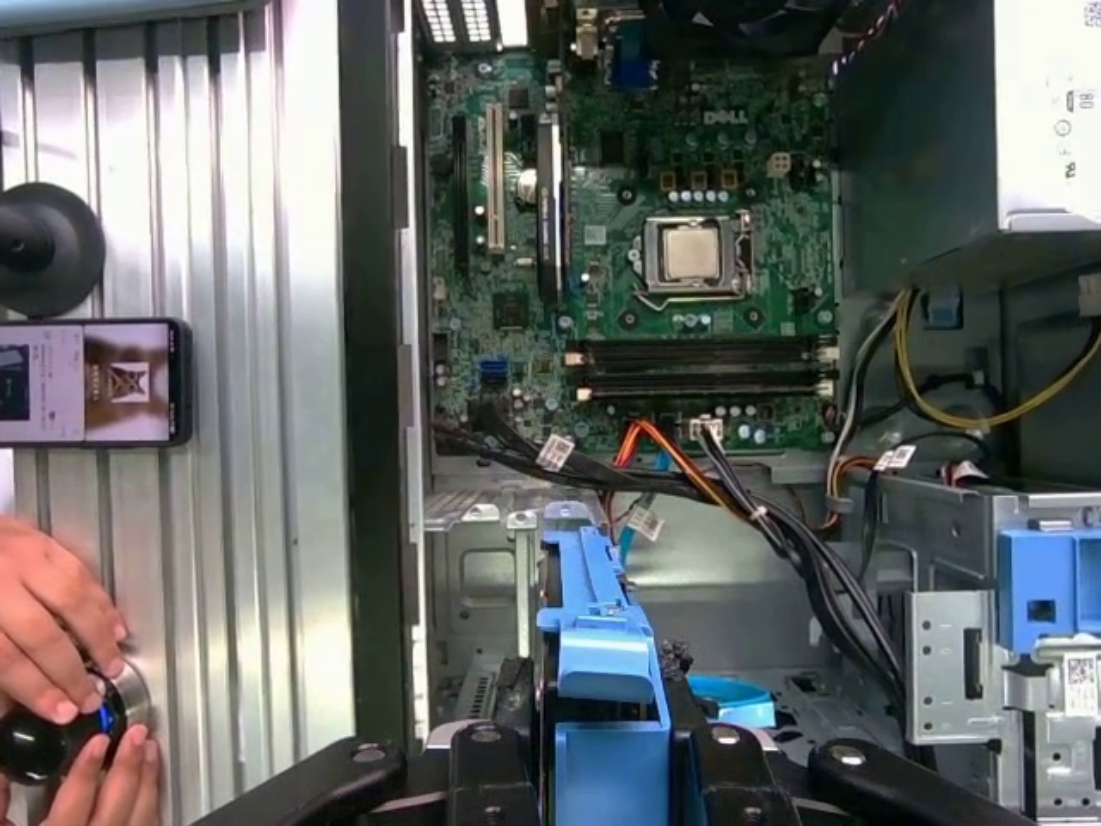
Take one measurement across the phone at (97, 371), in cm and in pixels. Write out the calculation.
Real span: about 7.8 cm
Opposite edges: (97, 320), (97, 446)
Span in pixels = 446 - 320 = 126 px
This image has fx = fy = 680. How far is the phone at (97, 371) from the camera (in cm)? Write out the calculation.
Depth = focal length * real span / span in pixels = 680 * 7.8 / 126 = 42.1 cm
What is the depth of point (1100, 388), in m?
0.340
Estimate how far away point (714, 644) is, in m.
0.429
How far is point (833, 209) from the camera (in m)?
0.416
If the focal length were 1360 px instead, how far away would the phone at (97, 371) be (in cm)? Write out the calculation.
Depth = focal length * real span / span in pixels = 1360 * 7.8 / 126 = 84.2 cm
